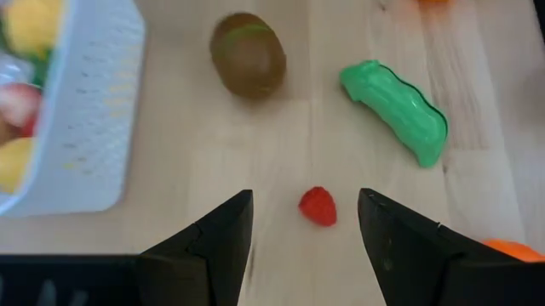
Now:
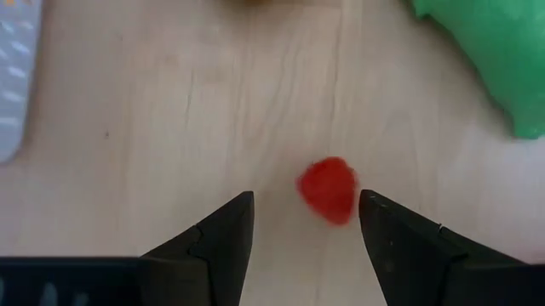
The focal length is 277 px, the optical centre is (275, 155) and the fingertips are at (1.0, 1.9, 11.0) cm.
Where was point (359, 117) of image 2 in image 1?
[328, 162]
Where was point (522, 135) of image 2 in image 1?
[423, 166]
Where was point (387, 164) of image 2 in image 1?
[349, 189]
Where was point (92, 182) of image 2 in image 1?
[165, 217]
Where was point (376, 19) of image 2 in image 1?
[330, 105]
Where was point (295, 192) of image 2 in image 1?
[295, 211]
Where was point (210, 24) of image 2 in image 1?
[234, 114]
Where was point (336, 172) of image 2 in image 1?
[320, 196]
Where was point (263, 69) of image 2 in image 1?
[267, 138]
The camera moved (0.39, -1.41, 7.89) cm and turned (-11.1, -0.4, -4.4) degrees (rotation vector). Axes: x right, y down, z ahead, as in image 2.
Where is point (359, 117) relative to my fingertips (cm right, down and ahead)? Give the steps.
Same point in image 1: (328, 162)
Lens distortion: small
Without the rotation = (328, 162) rotated by (11.1, 0.4, 4.4) degrees = (332, 112)
Disparity in x = 332 - 359 = -27 px
Pixels from centre = 332 - 275 = 57 px
Depth = (focal length * move right - pixels from centre * move ahead) / disparity = (277 * 0.39 - 57 * 7.89) / (-27) = (108.03 - 449.73) / (-27) = -341.7 / (-27) = 12.7 cm
Right of the camera = (x - centre x) * depth / focal length = (359 - 275) * 12.7 / 277 = 3.9 cm
Down from the camera = (y - centre y) * depth / focal length = (117 - 155) * 12.7 / 277 = -1.7 cm
From the fingertips = (right, down, depth) - fingertips = (3.9, -1.7, 12.7) - (1.0, 1.9, 11.0) = (2.9, -3.6, 1.7) cm
Between the fingers? no
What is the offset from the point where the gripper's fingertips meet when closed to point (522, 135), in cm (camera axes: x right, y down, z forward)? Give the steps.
Same point in image 1: (423, 166)
Lens distortion: small
Without the rotation = (423, 166) rotated by (11.1, 0.4, 4.4) degrees = (427, 124)
Disparity in x = 427 - 522 = -95 px
Pixels from centre = 427 - 275 = 152 px
Depth = (focal length * move right - pixels from centre * move ahead) / disparity = (277 * 0.39 - 152 * 7.89) / (-95) = (108.03 - 1199.28) / (-95) = -1091.25 / (-95) = 11.5 cm
Right of the camera ~ 10.4 cm
Down from the camera ~ -0.9 cm
From the fingertips = (right, down, depth) - fingertips = (10.4, -0.9, 11.5) - (1.0, 1.9, 11.0) = (9.4, -2.8, 0.5) cm
Between the fingers? no
